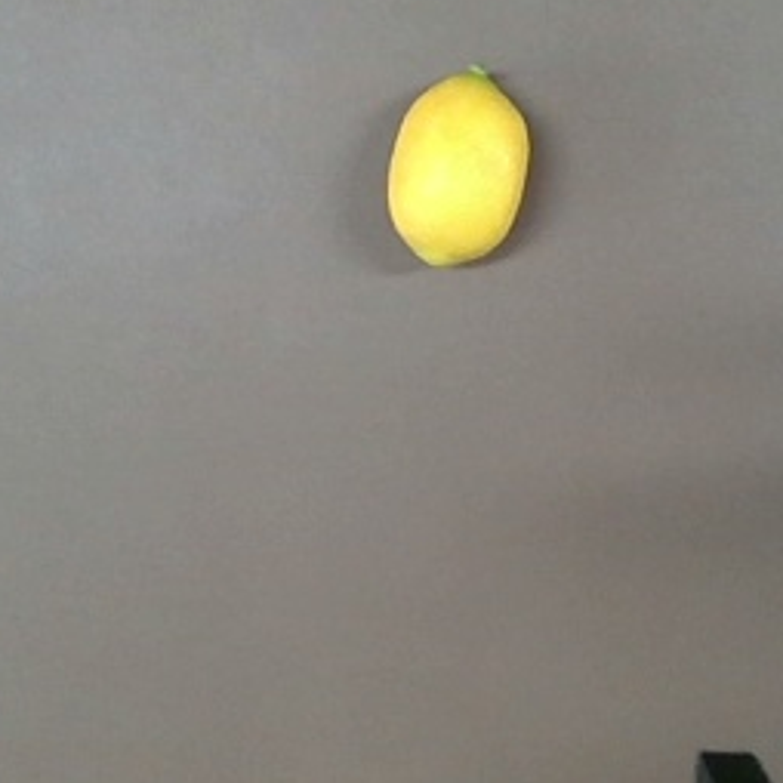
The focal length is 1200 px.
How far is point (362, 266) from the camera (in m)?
0.59
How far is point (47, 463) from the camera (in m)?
0.60
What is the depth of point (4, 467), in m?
0.61
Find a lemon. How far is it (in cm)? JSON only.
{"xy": [463, 168], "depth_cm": 52.7}
